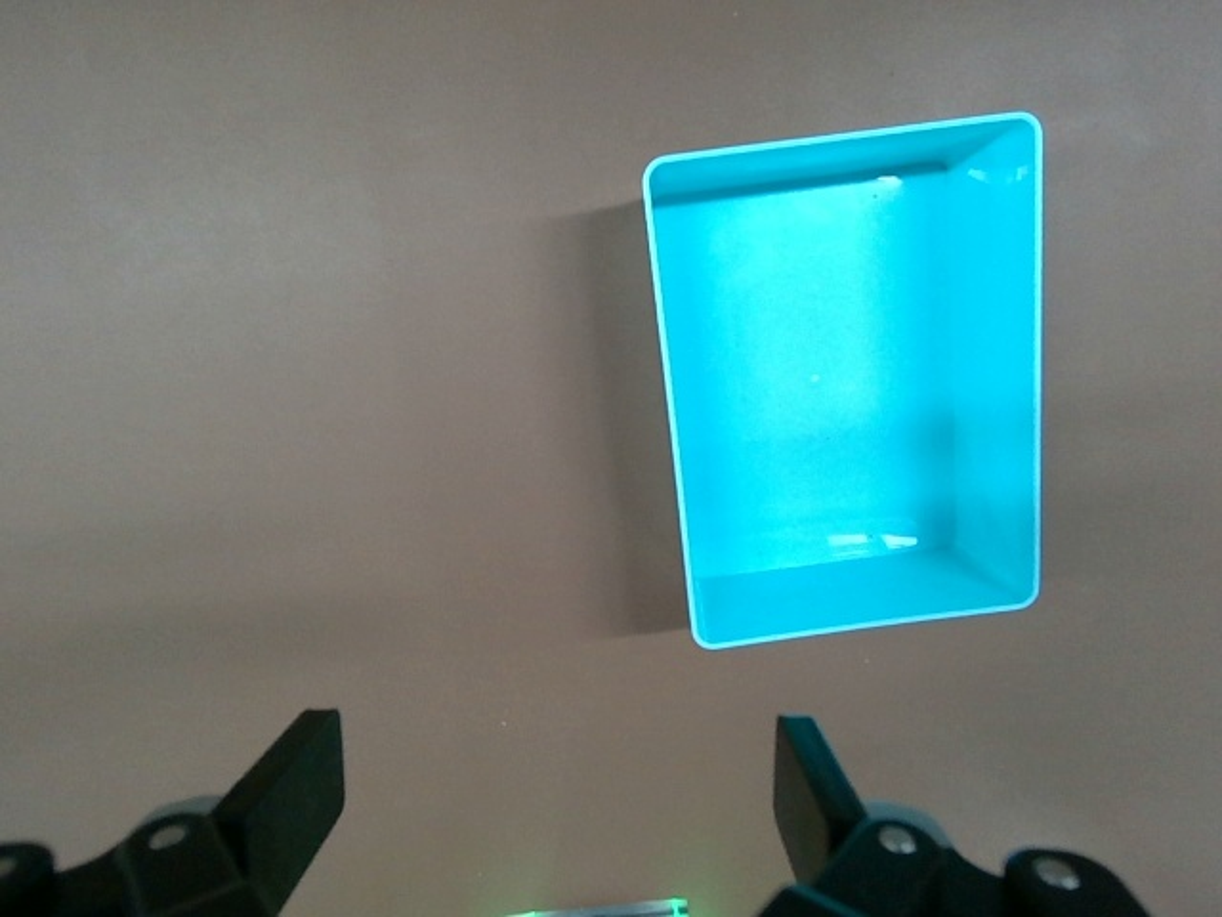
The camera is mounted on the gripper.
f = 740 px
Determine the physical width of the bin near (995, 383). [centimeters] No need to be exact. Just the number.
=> 25
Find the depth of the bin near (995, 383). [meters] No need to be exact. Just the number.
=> 0.51
